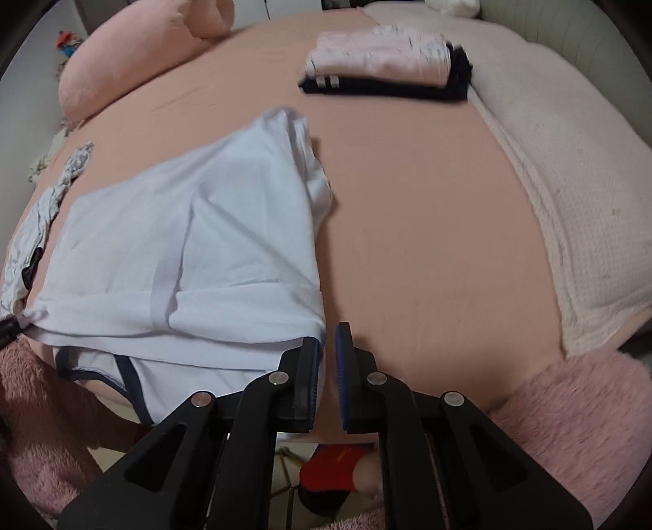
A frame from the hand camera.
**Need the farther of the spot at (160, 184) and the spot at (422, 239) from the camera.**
spot at (160, 184)

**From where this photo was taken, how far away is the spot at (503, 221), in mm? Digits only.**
157

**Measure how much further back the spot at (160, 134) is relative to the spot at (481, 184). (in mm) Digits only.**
113

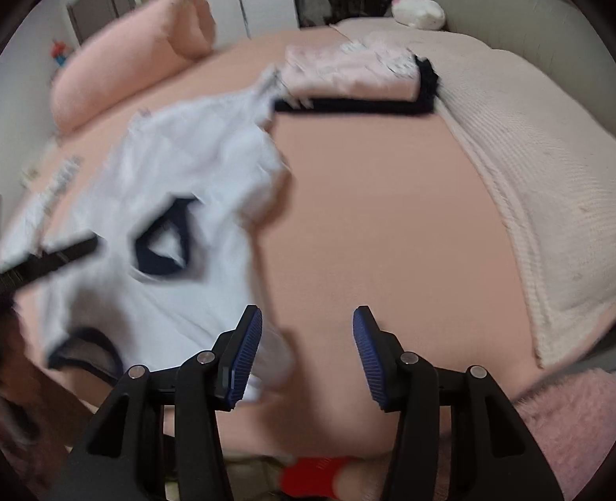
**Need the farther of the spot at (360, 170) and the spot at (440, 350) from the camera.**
spot at (360, 170)

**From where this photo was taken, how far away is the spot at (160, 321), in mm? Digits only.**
145

